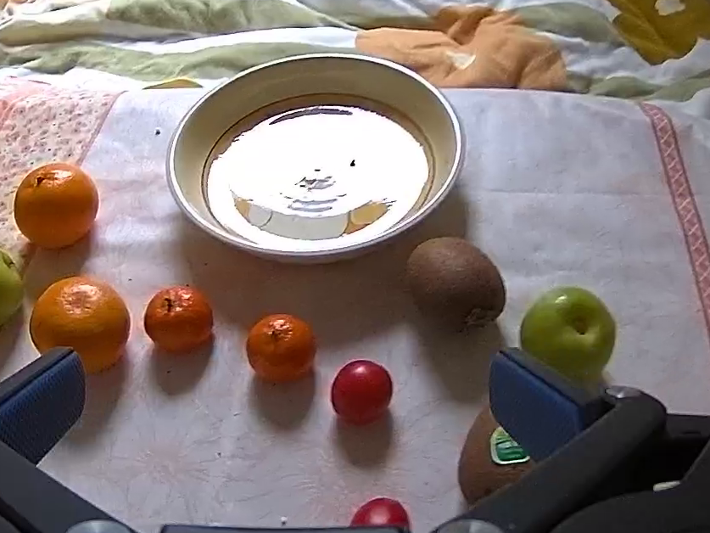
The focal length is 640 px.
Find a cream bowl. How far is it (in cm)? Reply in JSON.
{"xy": [443, 183], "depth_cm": 38.2}
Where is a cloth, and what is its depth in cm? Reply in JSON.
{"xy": [595, 192], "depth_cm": 39.6}
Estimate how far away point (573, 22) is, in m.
0.785
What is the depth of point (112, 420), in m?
0.330
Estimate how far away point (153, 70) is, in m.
0.893
